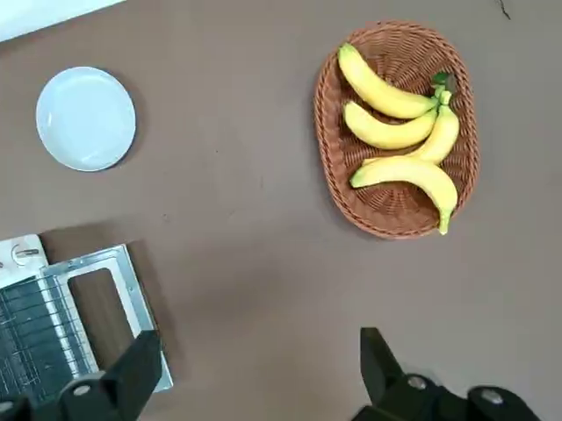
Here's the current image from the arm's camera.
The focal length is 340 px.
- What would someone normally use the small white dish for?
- It is normally used for serving or holding food.
- farther from camera: the spot at pixel <105, 332> or the spot at pixel <468, 130>?
- The more distant is the spot at pixel <105, 332>.
- The brown wicker basket at pixel <394, 205> is how far from the camera? I need it in millimeters.
- 597 mm from the camera.
- How far does the spot at pixel <162, 177> lie from the point of view of this shot? I need it in millimeters.
- The camera is 632 mm from the spot at pixel <162, 177>.
- i need the depth for the spot at pixel <431, 239>
I need it in millimeters.
- Looks like 615 mm.
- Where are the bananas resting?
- The bananas are in the brown wicker basket.
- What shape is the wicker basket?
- Oval
